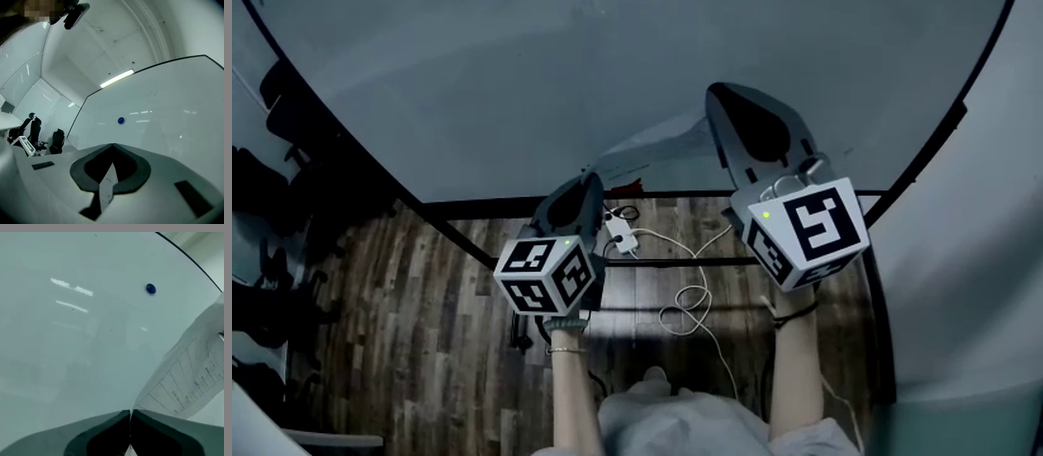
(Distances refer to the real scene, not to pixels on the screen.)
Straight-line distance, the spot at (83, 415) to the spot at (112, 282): 10.8 inches.
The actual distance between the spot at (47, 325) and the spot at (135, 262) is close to 11.0 inches.
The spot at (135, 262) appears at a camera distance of 11.4 inches.
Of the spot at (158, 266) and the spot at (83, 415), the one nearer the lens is the spot at (83, 415).
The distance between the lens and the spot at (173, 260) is 14.6 inches.
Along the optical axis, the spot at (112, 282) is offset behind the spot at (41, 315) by 2.3 inches.
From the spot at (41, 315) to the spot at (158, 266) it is 14.2 inches.
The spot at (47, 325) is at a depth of 7.5 inches.
